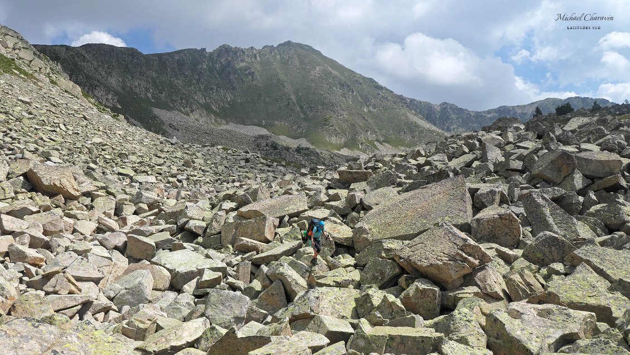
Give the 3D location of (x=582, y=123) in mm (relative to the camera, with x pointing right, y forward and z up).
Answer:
(23448, 29828, 4768)

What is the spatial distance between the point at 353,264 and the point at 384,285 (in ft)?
6.27

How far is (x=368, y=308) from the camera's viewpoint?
7652 millimetres

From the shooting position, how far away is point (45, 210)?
597 inches

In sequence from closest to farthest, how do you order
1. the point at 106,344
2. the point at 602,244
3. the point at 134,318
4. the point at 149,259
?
the point at 106,344 → the point at 134,318 → the point at 602,244 → the point at 149,259

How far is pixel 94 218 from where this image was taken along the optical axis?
15750 millimetres

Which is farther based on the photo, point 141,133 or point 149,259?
point 141,133

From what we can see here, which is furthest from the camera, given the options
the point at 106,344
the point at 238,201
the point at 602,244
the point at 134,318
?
the point at 238,201

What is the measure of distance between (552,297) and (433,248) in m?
2.57

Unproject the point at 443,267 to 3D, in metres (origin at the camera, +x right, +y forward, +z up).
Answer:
(3.06, 8.11, -2.13)

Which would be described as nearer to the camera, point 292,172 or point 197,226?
point 197,226

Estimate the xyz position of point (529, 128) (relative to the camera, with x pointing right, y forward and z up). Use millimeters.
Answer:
(19177, 30344, 4403)

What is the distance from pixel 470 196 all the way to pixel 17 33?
260 ft

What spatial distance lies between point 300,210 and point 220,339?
30.4ft

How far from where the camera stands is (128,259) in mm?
12531

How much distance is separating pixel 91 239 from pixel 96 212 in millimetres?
3876

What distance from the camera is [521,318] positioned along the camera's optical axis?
6344mm

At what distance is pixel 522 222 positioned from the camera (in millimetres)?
11844

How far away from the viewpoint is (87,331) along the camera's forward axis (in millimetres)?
5828

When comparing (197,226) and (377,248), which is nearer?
(377,248)

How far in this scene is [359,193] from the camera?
1582 centimetres

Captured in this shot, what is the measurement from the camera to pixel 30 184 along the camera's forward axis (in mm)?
16875

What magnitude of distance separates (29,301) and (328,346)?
7.08m
